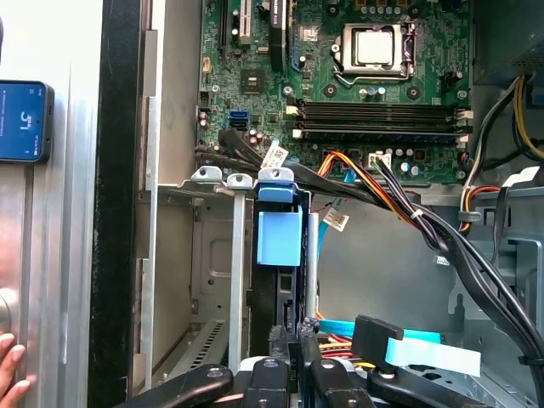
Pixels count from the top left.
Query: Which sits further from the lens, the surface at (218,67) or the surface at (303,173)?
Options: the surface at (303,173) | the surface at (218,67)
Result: the surface at (218,67)
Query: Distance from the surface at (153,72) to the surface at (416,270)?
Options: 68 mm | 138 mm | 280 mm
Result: 280 mm
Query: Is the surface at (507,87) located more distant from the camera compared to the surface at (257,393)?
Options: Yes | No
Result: Yes
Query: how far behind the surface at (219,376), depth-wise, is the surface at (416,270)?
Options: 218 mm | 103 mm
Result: 218 mm
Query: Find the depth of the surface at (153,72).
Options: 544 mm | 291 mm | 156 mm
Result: 156 mm
